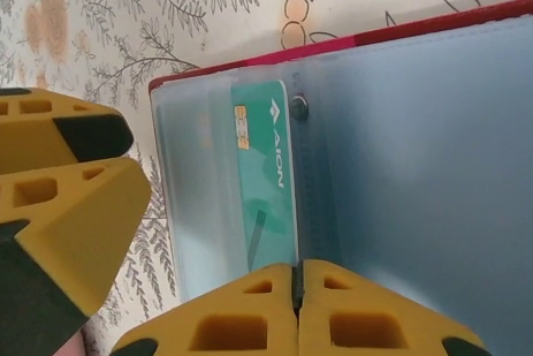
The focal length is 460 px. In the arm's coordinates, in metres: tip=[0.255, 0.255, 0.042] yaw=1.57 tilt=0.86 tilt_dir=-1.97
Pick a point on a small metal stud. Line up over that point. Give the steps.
Small metal stud: at (301, 108)
Where the gripper would land: (365, 253)
Error right in the picture: about -0.015 m
Error up in the picture: about 0.034 m
Picture right, in the arm's axes = (cos(yaw), sin(yaw)) = (cos(1.57), sin(1.57)) = (0.001, 1.000)
Picture up, in the arm's axes = (-sin(yaw), cos(yaw)) = (-1.000, 0.001)
Move = error right * picture right + error up * picture up = -0.015 * (0.001, 1.000) + 0.034 * (-1.000, 0.001) = (-0.034, -0.015) m
Target = tip + move = (0.255, 0.255) + (-0.034, -0.015) = (0.221, 0.240) m
Distance to move = sqrt((-0.034)^2 + (-0.015)^2) = 0.037 m
Already lined up (within 0.02 m)? 0.037 >= 0.02, so no
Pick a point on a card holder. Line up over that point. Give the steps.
Card holder: at (456, 192)
Where the gripper would land: (365, 253)
Error right in the picture: about 0.023 m
Error up in the picture: about 0.021 m
Picture right, in the arm's axes = (cos(yaw), sin(yaw)) = (cos(1.57), sin(1.57)) = (0.001, 1.000)
Picture up, in the arm's axes = (-sin(yaw), cos(yaw)) = (-1.000, 0.001)
Move = error right * picture right + error up * picture up = 0.023 * (0.001, 1.000) + 0.021 * (-1.000, 0.001) = (-0.021, 0.023) m
Target = tip + move = (0.255, 0.255) + (-0.021, 0.023) = (0.234, 0.278) m
Distance to move = sqrt((-0.021)^2 + 0.023^2) = 0.031 m
Already lined up (within 0.02 m)? 0.031 >= 0.02, so no
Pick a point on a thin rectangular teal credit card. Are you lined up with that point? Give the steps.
Thin rectangular teal credit card: at (266, 169)
Where the gripper would land: (365, 253)
Error right in the picture: about -0.014 m
Error up in the picture: about 0.022 m
Picture right, in the arm's axes = (cos(yaw), sin(yaw)) = (cos(1.57), sin(1.57)) = (0.001, 1.000)
Picture up, in the arm's axes = (-sin(yaw), cos(yaw)) = (-1.000, 0.001)
Move = error right * picture right + error up * picture up = -0.014 * (0.001, 1.000) + 0.022 * (-1.000, 0.001) = (-0.022, -0.014) m
Target = tip + move = (0.255, 0.255) + (-0.022, -0.014) = (0.233, 0.241) m
Distance to move = sqrt((-0.022)^2 + (-0.014)^2) = 0.026 m
Lined up (within 0.02 m)? 0.026 >= 0.02, so no
